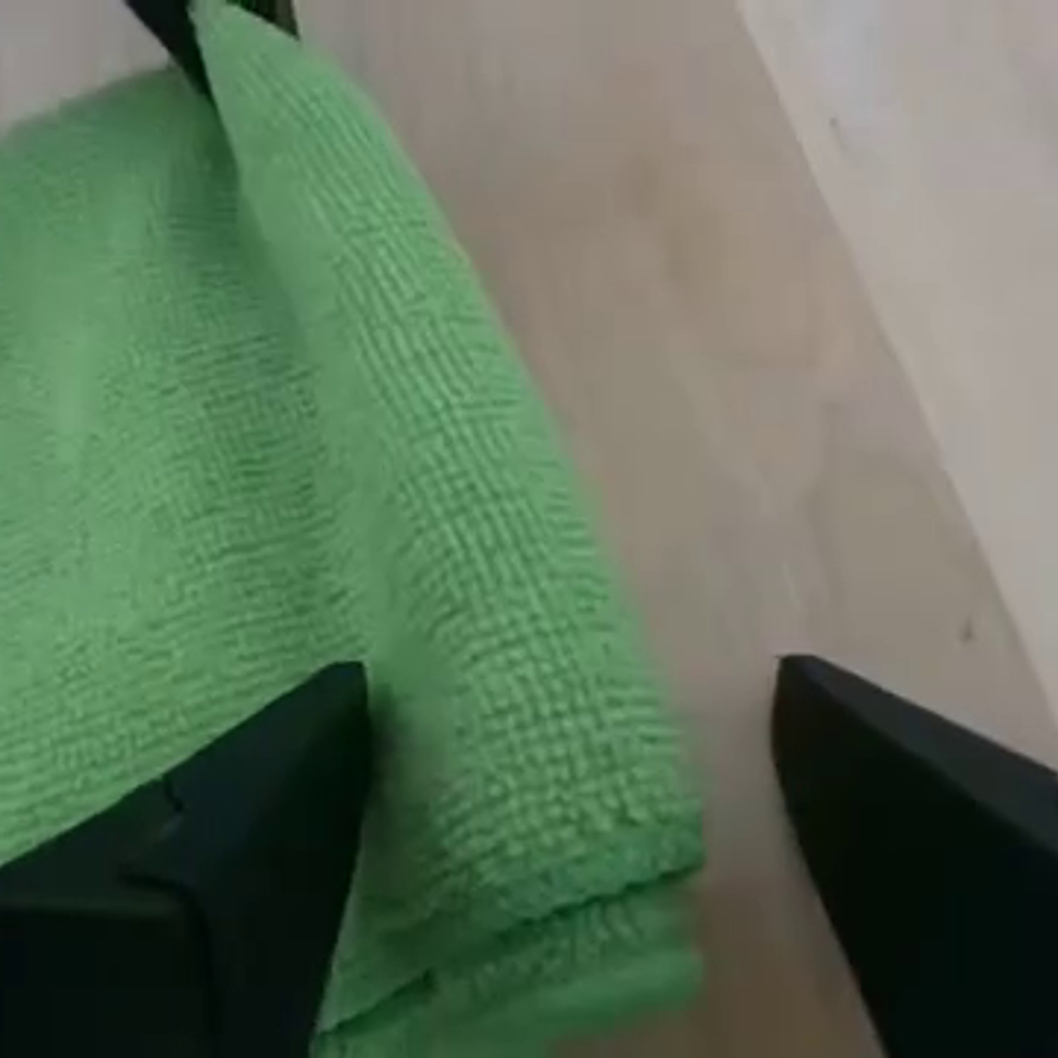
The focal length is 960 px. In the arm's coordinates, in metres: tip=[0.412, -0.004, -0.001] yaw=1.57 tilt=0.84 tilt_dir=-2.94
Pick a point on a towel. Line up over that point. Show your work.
Towel: at (66, 445)
Where the gripper would land: (570, 696)
Offset right in the image ~ -0.075 m
Offset up in the image ~ 0.043 m
Image right, in the arm's axes = (cos(yaw), sin(yaw)) = (cos(1.57), sin(1.57)) = (0.001, 1.000)
Image up, in the arm's axes = (-sin(yaw), cos(yaw)) = (-1.000, 0.001)
Move = offset right * image right + offset up * image up = -0.075 * (0.001, 1.000) + 0.043 * (-1.000, 0.001) = (-0.043, -0.075) m
New position = tip + move = (0.412, -0.004) + (-0.043, -0.075) = (0.369, -0.079) m
Distance to move = sqrt((-0.043)**2 + (-0.075)**2) = 0.086 m
Lined up already (within 0.02 m)? 0.086 >= 0.02, so no
